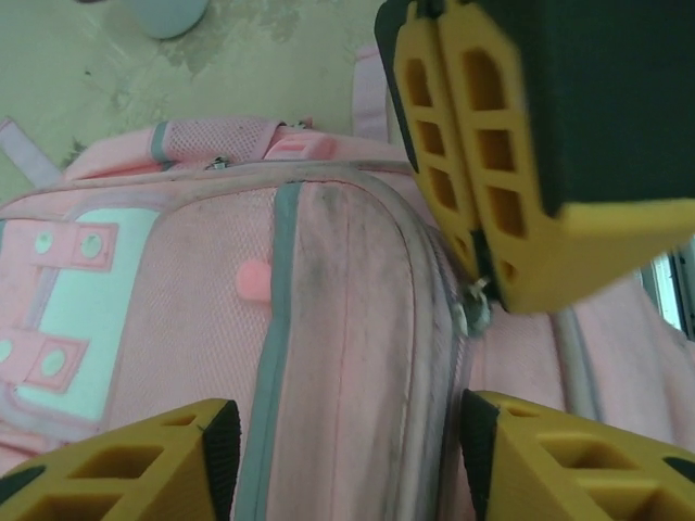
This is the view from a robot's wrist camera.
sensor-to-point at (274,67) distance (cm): 36.3
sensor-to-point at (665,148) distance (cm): 6.2
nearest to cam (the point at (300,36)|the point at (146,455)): point at (146,455)
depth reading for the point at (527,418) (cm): 7.7
